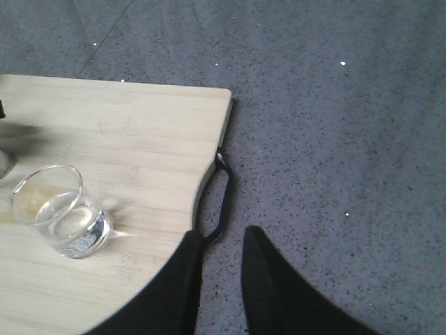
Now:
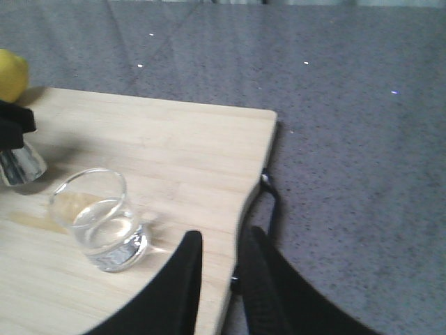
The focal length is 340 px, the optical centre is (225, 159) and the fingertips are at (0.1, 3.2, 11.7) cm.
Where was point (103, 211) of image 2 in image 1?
[64, 204]
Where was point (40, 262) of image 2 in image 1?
[9, 254]
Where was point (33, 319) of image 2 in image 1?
[8, 308]
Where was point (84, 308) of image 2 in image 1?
[55, 293]
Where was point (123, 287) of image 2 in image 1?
[89, 270]
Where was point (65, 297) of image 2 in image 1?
[36, 285]
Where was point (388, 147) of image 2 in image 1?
[333, 119]
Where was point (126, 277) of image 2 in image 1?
[91, 261]
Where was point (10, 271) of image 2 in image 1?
out of view
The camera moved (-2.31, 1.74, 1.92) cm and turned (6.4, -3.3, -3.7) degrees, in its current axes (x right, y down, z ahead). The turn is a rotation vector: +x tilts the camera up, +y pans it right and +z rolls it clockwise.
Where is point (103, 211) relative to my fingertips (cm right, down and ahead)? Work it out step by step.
Match in image 1: (64, 204)
Lens distortion: small
With the camera's turn undone = (64, 204) rotated by (-6.4, 3.3, 3.7) degrees = (81, 232)
Shift in x = 81 − 103 = -22 px
Pixels from centre = 81 − 225 = -144 px
Depth = (focal length × move right − pixels from centre × move ahead) ÷ shift = (340 × (-2.31) − (-144) × 1.92) ÷ (-22) = (-785.4 − (-276.48)) ÷ (-22) = -508.92 ÷ (-22) = 23.1 cm
Right of the camera = (x − centre x) × depth ÷ focal length = (103 − 225) × 23.1 ÷ 340 = -8.3 cm
Down from the camera = (y − centre y) × depth ÷ focal length = (211 − 159) × 23.1 ÷ 340 = 3.5 cm
Offset = (right, down, depth) − fingertips = (-8.3, 3.5, 23.1) − (0.1, 3.2, 11.7) = (-8.4, 0.3, 11.4) cm
Is that point where the fingertips would close? no
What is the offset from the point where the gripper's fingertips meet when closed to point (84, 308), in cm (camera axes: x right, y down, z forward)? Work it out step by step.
Match in image 1: (55, 293)
Lens distortion: small
With the camera's turn undone = (55, 293) rotated by (-6.4, 3.3, 3.7) degrees = (62, 323)
Shift in x = 62 − 84 = -22 px
Pixels from centre = 62 − 225 = -163 px
Depth = (focal length × move right − pixels from centre × move ahead) ÷ shift = (340 × (-2.31) − (-163) × 1.92) ÷ (-22) = (-785.4 − (-312.96)) ÷ (-22) = -472.44 ÷ (-22) = 21.5 cm
Right of the camera ≈ -8.8 cm
Down from the camera ≈ 9.2 cm
Offset = (right, down, depth) − fingertips = (-8.8, 9.2, 21.5) − (0.1, 3.2, 11.7) = (-8.9, 6.0, 9.8) cm
Is that point where the fingertips would close? no
